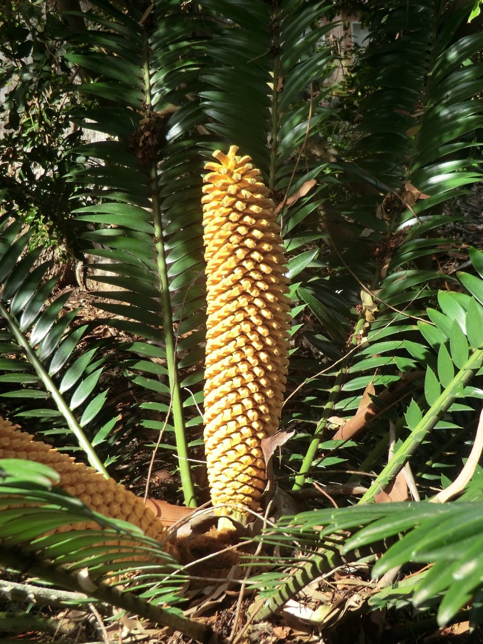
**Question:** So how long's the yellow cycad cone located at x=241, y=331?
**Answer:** close to 0.48 m

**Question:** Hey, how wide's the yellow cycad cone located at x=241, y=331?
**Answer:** About 0.10 m.

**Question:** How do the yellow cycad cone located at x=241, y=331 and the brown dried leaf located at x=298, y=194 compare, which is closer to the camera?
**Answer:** The yellow cycad cone is closest.

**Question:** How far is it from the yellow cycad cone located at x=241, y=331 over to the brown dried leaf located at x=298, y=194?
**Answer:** About 0.29 m, straight-line.

